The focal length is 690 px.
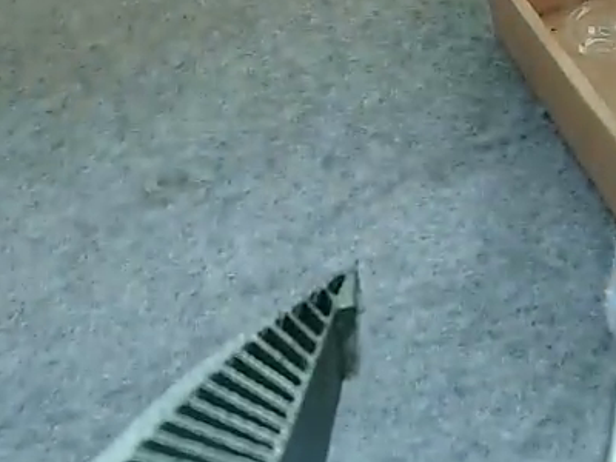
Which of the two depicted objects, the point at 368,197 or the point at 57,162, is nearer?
the point at 368,197

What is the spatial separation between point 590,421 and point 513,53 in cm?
15.3

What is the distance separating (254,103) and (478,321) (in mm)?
149

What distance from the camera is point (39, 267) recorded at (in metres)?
0.301

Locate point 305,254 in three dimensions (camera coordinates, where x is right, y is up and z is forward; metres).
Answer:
(-0.001, -0.009, 0.268)

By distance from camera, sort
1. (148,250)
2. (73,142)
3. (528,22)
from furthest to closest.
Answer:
(73,142)
(148,250)
(528,22)

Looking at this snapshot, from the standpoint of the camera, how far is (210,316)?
0.869ft

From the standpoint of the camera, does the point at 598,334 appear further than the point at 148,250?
No

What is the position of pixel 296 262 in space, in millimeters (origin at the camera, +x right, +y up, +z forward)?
(-4, -12, 267)

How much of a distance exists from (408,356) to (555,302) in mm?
53

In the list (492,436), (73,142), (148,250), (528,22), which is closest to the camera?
(492,436)

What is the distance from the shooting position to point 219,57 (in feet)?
1.133

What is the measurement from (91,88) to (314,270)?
169mm

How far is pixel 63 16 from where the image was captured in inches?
15.74

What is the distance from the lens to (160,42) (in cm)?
36.4

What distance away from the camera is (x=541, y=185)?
0.840 feet

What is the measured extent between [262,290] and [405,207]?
0.206ft

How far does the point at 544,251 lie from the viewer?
0.241 m

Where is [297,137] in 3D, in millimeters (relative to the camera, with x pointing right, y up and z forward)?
(-4, 41, 303)

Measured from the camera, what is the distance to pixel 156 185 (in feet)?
1.015

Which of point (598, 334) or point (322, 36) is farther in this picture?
point (322, 36)

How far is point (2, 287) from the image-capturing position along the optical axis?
301 millimetres

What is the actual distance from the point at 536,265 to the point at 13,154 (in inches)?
9.77
